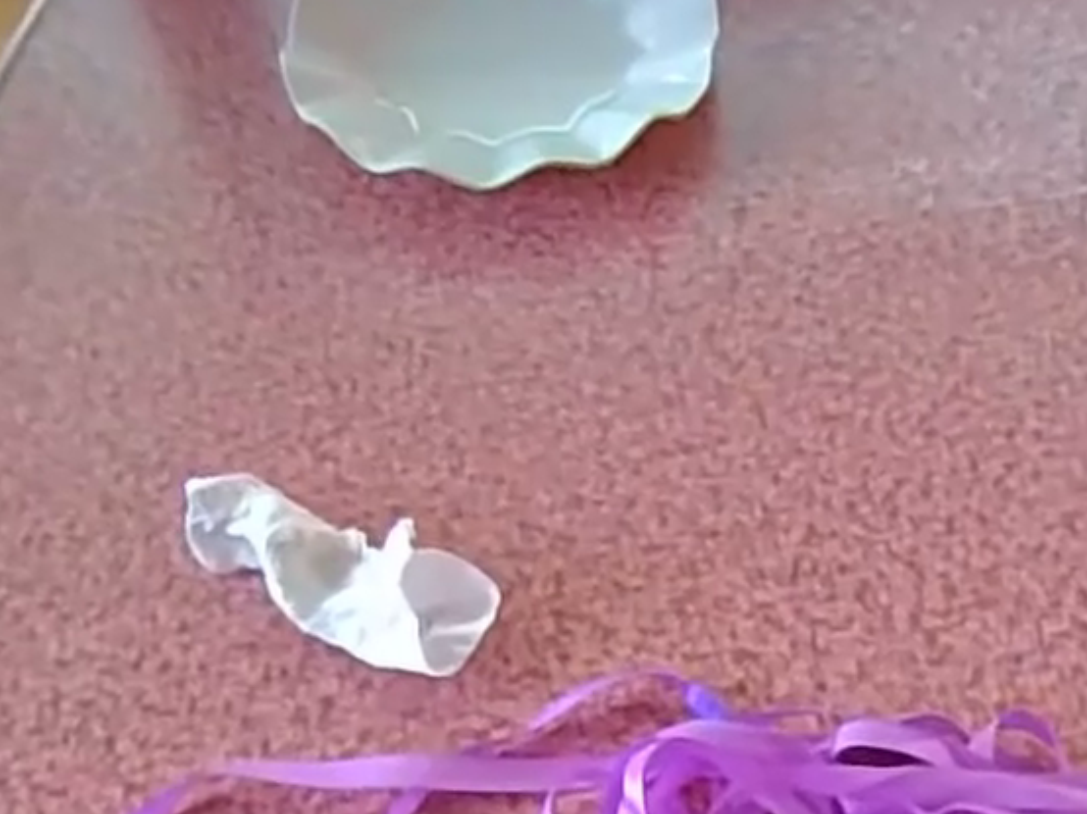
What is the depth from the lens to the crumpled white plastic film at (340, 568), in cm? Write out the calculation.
Opposite edges: (184, 485), (485, 637)
Real size across the line of sight ≈ 10.9 cm
Apparent size = sqrt((485 - 184)^2 + (637 - 485)^2) = 337 px
Focal length ≈ 1350 px
Distance from the camera = focal length * real size / apparent size = 1350 * 10.9 / 337 = 43.7 cm
